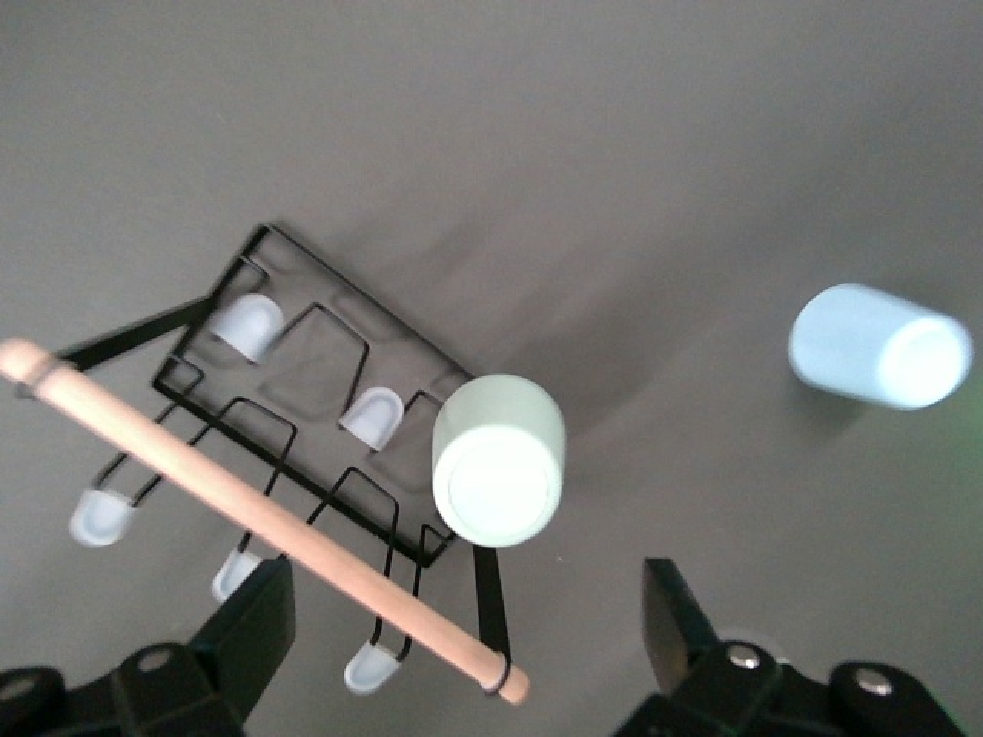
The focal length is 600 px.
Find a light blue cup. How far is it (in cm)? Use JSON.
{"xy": [883, 346], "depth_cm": 35.0}
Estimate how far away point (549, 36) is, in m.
0.360
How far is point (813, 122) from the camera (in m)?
0.390
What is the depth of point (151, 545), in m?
0.415
